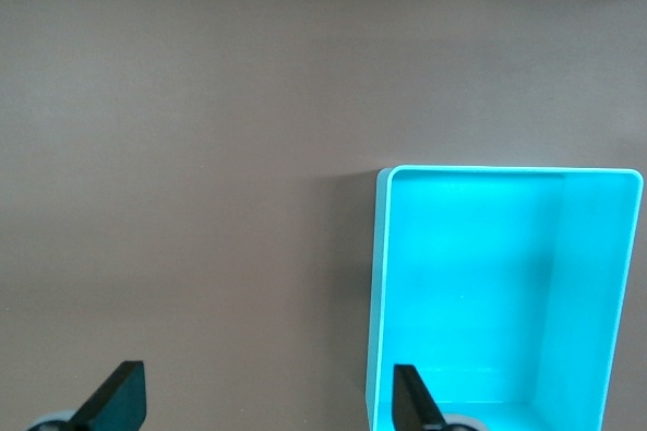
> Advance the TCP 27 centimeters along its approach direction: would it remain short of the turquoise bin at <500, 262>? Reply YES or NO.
YES
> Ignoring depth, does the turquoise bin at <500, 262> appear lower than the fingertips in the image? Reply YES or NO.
NO
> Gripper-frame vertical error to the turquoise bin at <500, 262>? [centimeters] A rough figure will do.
down by 3
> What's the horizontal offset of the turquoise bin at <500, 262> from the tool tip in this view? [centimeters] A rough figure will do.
right by 25
